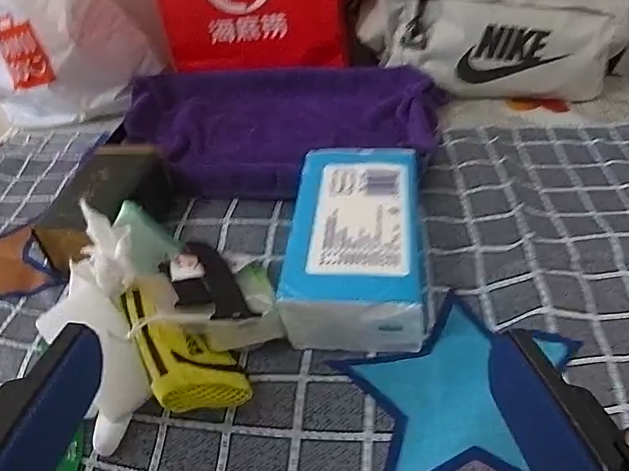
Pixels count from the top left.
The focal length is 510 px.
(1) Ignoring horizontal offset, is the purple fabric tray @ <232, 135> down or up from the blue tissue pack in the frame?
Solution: Up.
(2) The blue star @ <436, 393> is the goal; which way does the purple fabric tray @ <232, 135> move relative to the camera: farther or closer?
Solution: Closer.
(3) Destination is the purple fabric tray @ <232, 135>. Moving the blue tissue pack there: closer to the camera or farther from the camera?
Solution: Farther.
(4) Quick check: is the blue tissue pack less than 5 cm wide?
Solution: No.
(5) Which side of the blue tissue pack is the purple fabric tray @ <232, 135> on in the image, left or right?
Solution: Left.
